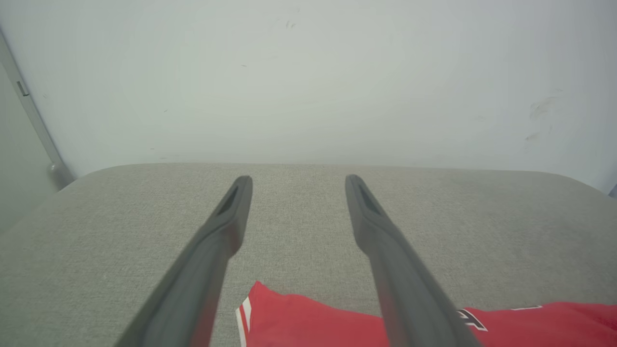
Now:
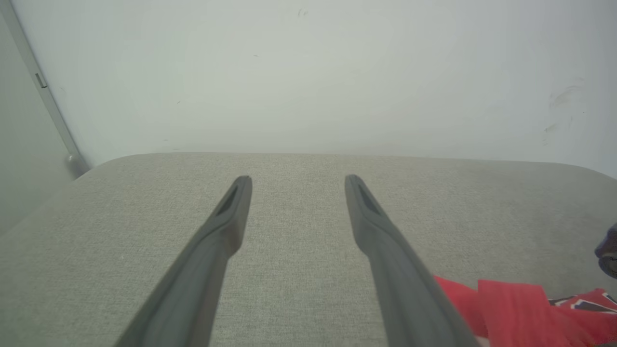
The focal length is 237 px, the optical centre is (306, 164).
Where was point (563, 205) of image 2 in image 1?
[542, 216]
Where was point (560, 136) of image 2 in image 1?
[541, 145]
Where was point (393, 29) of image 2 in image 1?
[379, 41]
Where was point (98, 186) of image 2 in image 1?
[80, 200]
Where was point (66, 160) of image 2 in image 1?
[49, 169]
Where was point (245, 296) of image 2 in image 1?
[229, 316]
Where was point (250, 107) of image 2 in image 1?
[239, 117]
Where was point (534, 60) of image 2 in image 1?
[515, 73]
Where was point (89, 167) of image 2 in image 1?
[74, 178]
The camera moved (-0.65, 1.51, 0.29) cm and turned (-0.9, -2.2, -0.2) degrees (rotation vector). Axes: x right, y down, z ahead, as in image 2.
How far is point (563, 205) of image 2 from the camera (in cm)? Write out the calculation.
In image 1: (542, 216)
Lens distortion: too large to triangulate
Depth: about 34.9 cm
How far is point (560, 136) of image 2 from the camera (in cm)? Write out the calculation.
In image 1: (541, 145)
Lens distortion: too large to triangulate
Depth: about 67.7 cm
